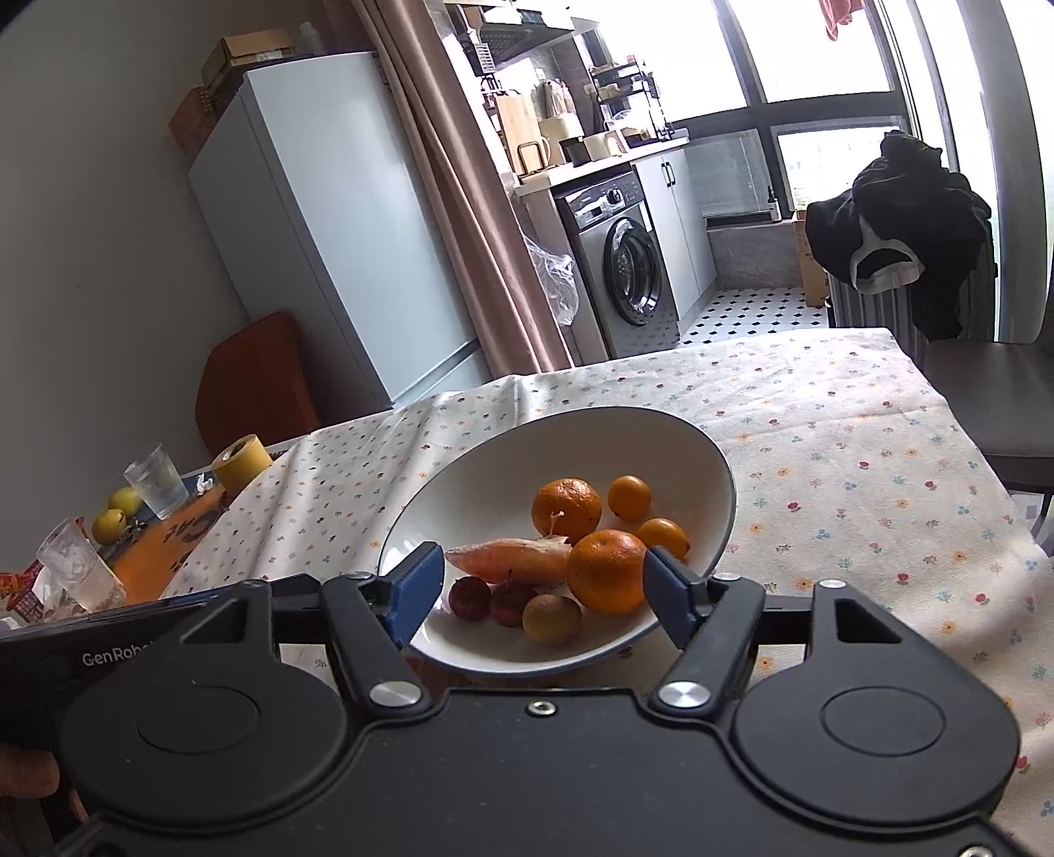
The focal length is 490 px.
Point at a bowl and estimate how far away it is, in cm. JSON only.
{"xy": [481, 498], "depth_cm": 33.0}
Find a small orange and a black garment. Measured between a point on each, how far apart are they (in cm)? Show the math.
Small orange: at (605, 563), depth ≈ 21.6 cm
Black garment: at (916, 204), depth ≈ 68.5 cm
Offset across the image ≈ 88.9 cm
Depth offset = 68.5 - 21.6 = 46.9 cm
Straight-line distance = √(offset across the image² + depth offset²) = √(88.9² + 46.9²) = 100.5 cm
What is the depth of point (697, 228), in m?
2.349
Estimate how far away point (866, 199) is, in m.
0.783
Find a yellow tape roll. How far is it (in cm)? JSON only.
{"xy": [243, 459], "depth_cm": 53.7}
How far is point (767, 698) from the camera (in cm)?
5.2
